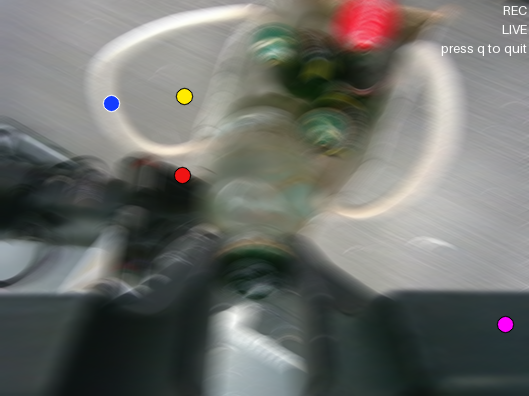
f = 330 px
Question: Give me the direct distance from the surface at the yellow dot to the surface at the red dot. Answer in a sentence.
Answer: Measured in 3D, the distance from the surface at the yellow dot to the surface at the red dot is 19.8 centimetres.

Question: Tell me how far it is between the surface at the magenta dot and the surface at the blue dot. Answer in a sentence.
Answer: The estimated distance from the surface at the blue dot to the surface at the magenta dot is 27.7 centimetres.

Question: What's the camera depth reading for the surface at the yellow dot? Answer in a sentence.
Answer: The z-distance from the camera to the surface at the yellow dot is 45.4 centimetres.

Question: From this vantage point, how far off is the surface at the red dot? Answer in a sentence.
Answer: From the lens, the surface at the red dot is about 30.3 centimetres away.

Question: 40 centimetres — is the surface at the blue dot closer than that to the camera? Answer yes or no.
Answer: yes

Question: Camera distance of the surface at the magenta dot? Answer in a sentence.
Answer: The surface at the magenta dot appears at a camera distance of 3.2 centimetres.

